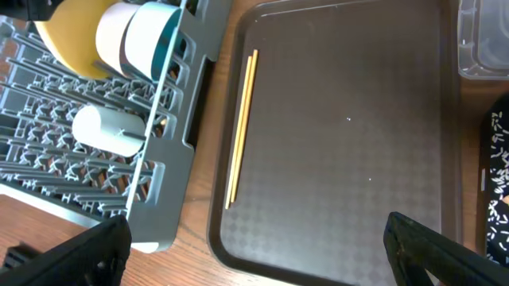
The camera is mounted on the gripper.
### For the fingertips, which is closer: the yellow plate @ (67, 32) or the white cup @ (101, 124)?
The white cup

